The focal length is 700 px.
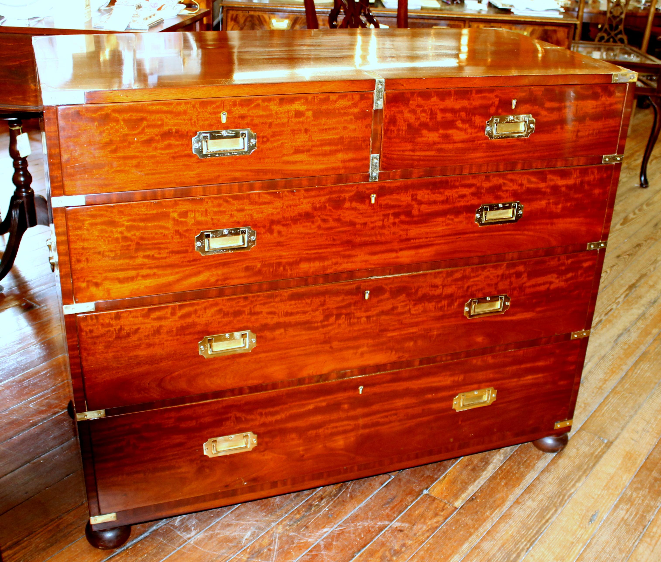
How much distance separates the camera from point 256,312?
1.41m

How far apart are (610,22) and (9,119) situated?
3.96 meters

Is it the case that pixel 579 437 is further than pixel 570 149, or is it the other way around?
pixel 579 437

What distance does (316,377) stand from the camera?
1.52 metres

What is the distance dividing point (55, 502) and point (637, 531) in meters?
1.34

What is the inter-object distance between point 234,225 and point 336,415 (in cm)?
51

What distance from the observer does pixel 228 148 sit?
1.26 metres

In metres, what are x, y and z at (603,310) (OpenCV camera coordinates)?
(1.00, 0.11, 2.58)

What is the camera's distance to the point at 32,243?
2918mm

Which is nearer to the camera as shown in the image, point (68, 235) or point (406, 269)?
point (68, 235)

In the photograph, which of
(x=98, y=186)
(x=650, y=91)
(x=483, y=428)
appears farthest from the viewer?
(x=650, y=91)

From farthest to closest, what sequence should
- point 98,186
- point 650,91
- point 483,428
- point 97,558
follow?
1. point 650,91
2. point 483,428
3. point 97,558
4. point 98,186

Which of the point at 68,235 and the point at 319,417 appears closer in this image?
the point at 68,235

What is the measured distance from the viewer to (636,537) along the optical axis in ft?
5.23

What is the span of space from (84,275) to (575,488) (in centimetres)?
126

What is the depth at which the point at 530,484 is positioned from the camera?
5.74ft

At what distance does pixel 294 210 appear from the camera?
1.35 m

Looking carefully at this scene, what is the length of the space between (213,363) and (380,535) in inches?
21.9

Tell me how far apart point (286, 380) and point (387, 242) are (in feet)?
1.19

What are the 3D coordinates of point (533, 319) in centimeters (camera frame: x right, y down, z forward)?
(48, 9, 166)

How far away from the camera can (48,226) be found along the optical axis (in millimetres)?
3090

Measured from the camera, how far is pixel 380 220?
4.69ft

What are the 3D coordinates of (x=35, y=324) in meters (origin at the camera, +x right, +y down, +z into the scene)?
(-0.99, 0.14, 2.36)
